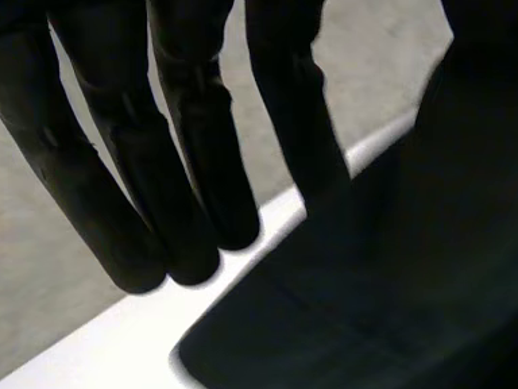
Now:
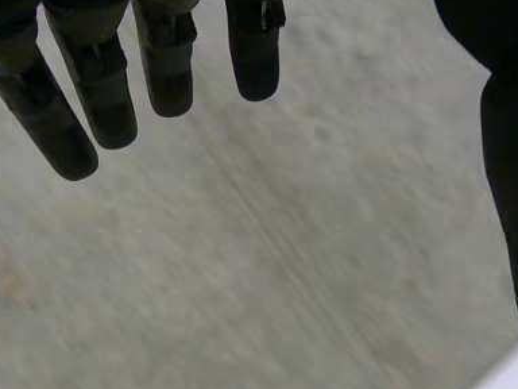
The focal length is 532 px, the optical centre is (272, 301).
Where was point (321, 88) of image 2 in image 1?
out of view
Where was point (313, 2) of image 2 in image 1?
out of view
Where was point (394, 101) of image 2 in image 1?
out of view
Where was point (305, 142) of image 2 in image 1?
out of view
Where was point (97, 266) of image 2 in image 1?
out of view
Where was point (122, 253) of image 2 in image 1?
out of view
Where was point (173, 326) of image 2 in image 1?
out of view
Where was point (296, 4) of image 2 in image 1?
out of view
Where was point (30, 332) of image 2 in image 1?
out of view
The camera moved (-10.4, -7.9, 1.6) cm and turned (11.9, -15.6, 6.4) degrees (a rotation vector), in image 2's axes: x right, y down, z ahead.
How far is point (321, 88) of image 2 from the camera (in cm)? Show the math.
In image 1: out of view, so can't triangulate
Depth ≈ 59.7 cm
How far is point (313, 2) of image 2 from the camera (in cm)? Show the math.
In image 1: out of view, so can't triangulate
Depth ≈ 59.6 cm
